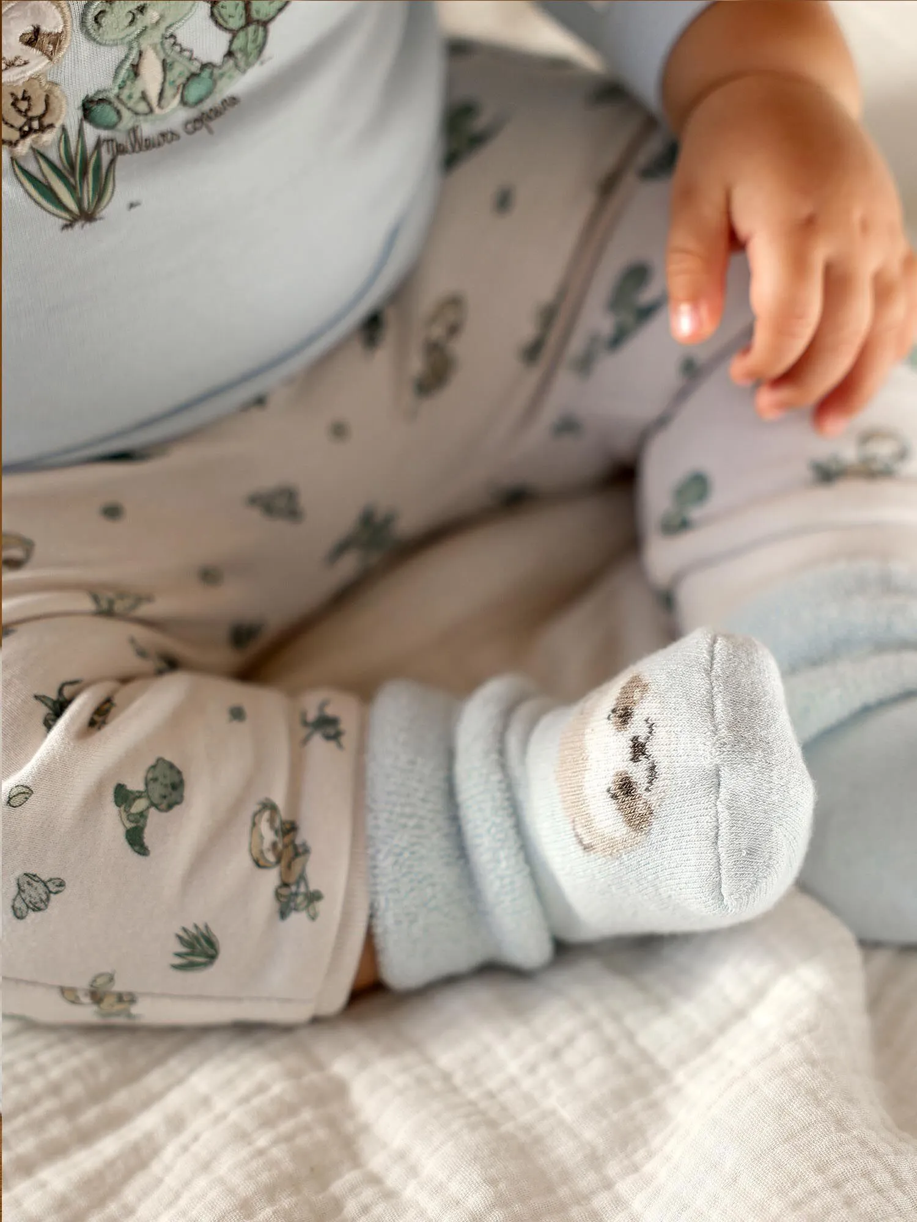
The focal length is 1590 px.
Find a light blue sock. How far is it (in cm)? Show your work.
Pixel: (579, 811)
Edges: (370, 863), (799, 753)
Size in the image = sqrt((799 - 370)^2 + (863 - 753)^2) = 443 px
True size ≈ 9.0 cm
Distance = focal length * true size / size in the image = 1590 * 9.0 / 443 = 32.3 cm
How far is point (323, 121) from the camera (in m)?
0.37
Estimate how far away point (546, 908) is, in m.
0.34
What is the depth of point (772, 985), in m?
0.32
